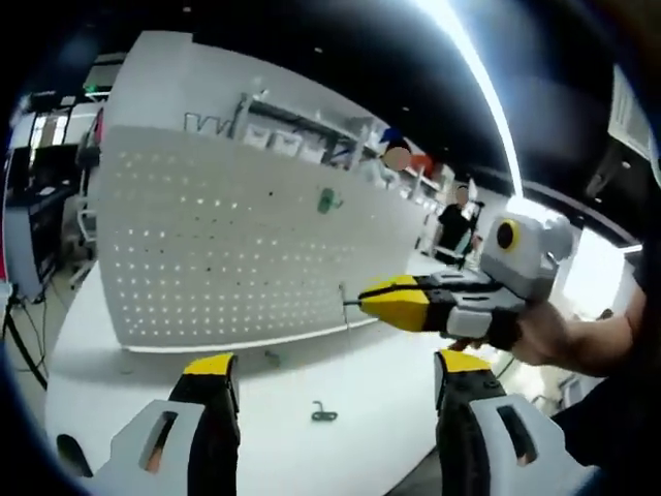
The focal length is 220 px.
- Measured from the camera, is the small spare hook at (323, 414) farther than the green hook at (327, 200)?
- no
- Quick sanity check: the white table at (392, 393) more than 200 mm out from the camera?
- yes
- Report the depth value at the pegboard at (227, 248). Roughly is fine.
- about 305 mm
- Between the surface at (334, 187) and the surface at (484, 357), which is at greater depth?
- the surface at (484, 357)
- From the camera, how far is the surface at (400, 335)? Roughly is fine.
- about 607 mm
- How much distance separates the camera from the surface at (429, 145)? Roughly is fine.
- about 3656 mm
